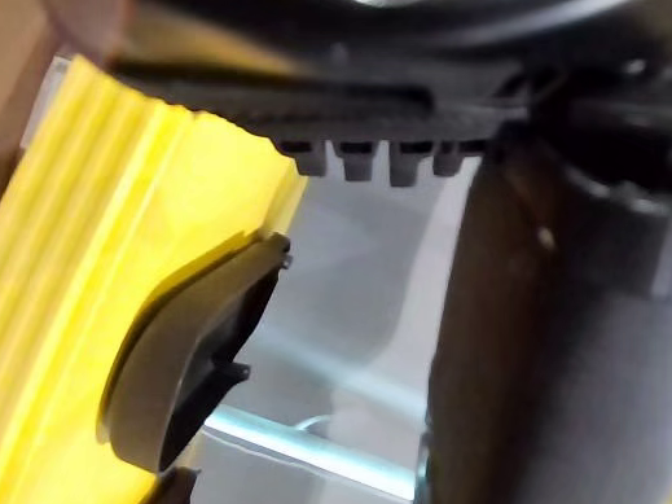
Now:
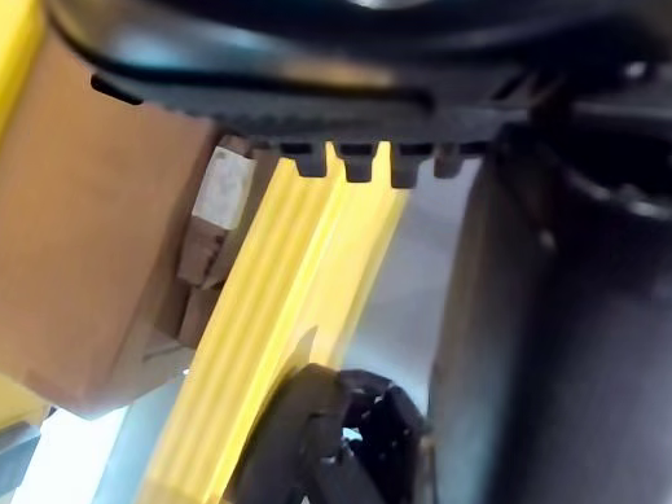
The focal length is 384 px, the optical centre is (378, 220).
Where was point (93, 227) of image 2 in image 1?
out of view
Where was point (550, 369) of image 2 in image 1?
on the gripper
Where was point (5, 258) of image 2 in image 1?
out of view
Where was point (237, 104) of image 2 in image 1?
on the gripper
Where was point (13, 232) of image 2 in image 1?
out of view
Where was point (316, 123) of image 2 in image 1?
on the gripper
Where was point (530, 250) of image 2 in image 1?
on the gripper
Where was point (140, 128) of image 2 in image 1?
out of view
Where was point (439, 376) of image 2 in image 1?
on the gripper
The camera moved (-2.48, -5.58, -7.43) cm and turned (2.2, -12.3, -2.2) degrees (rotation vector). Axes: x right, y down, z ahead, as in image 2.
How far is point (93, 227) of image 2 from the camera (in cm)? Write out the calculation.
Match in image 1: out of view, so can't triangulate
Estimated depth ~ 51.4 cm
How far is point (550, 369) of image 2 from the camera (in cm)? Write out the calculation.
Match in image 1: it moves with the camera, so can't triangulate
Estimated depth ~ 4.9 cm
